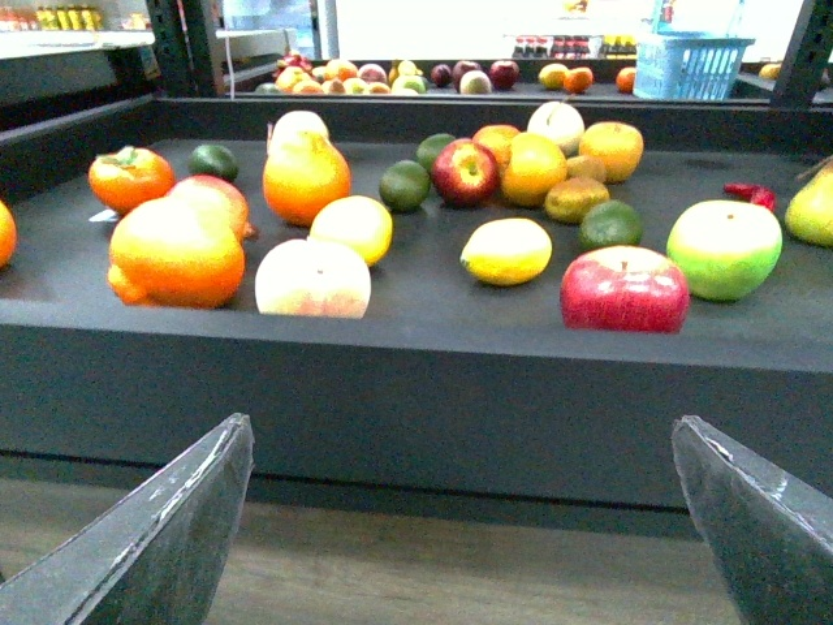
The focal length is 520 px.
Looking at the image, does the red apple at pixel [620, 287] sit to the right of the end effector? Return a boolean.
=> true
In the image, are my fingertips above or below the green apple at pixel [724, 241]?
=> below
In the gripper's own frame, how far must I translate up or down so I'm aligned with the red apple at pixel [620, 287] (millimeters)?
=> down: 81 mm
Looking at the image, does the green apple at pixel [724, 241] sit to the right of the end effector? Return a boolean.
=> true
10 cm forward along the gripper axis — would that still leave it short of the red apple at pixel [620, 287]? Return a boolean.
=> true
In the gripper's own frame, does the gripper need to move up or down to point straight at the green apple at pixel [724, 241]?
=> down
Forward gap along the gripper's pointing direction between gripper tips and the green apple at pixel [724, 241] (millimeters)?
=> 317 mm
